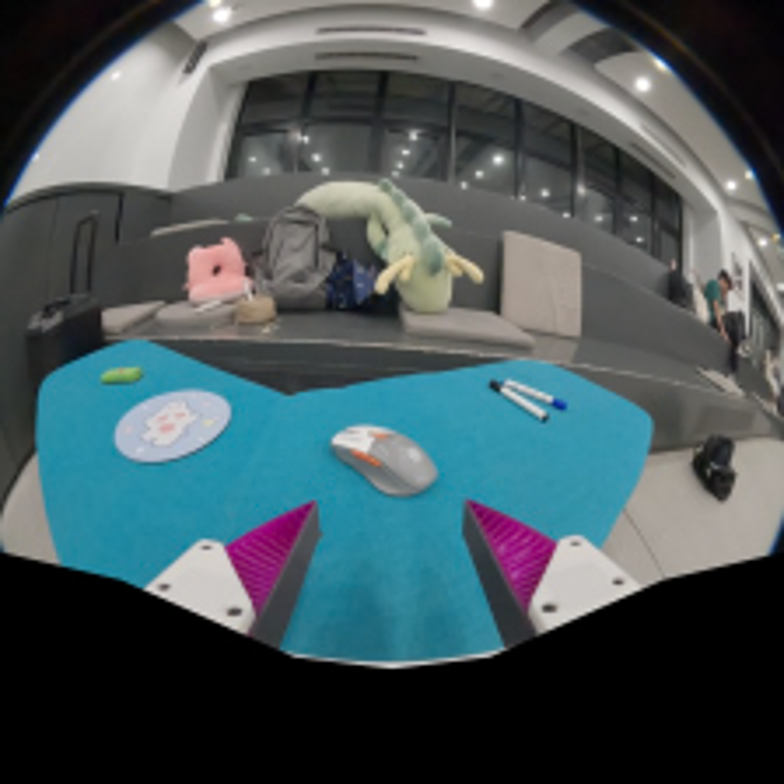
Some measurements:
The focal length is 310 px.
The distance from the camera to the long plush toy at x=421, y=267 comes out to 99cm.
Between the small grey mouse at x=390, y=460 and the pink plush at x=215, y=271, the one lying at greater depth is the pink plush.
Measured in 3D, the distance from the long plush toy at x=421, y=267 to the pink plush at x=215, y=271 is 91cm.
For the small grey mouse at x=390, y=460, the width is 6cm.
